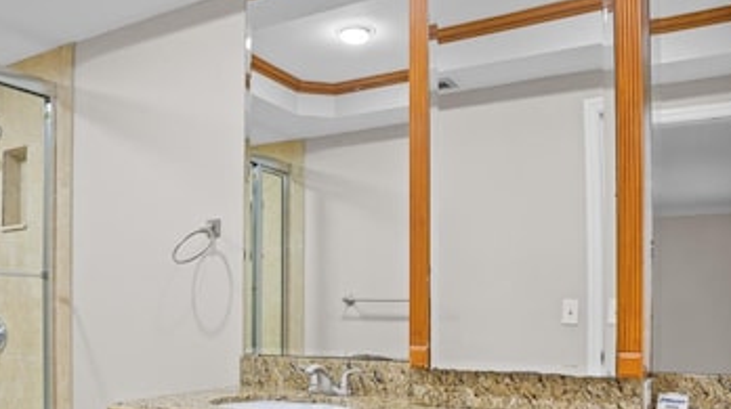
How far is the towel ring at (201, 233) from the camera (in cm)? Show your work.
Endpoints: (170, 257), (222, 223)
True span ≈ 23.6 cm
Apparent span = √((222 − 170)² + (257 − 223)²) = 62 px
Focal length ≈ 670 px
Distance from the camera = focal length × true span / apparent span = 670 × 23.6 / 62 = 255.0 cm
